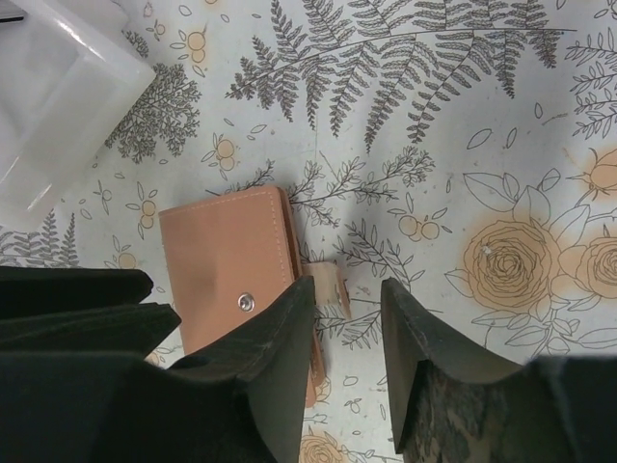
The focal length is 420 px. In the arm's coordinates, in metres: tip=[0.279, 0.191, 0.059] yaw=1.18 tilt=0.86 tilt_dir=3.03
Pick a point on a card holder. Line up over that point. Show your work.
Card holder: pixel (227, 233)
Where the gripper would land: (382, 267)
Gap right in the picture: about -0.070 m
Gap up in the picture: about 0.017 m
Picture right, in the arm's axes = (cos(yaw), sin(yaw)) = (cos(1.18), sin(1.18)) = (0.381, 0.925)
Picture up, in the arm's axes = (-sin(yaw), cos(yaw)) = (-0.925, 0.381)
Move = gap right * picture right + gap up * picture up = -0.070 * (0.381, 0.925) + 0.017 * (-0.925, 0.381) = (-0.042, -0.058) m
Target = tip + move = (0.279, 0.191) + (-0.042, -0.058) = (0.237, 0.133) m
Distance to move = sqrt((-0.042)^2 + (-0.058)^2) = 0.072 m
Lined up before the move (within 0.02 m)? 0.072 >= 0.02, so no
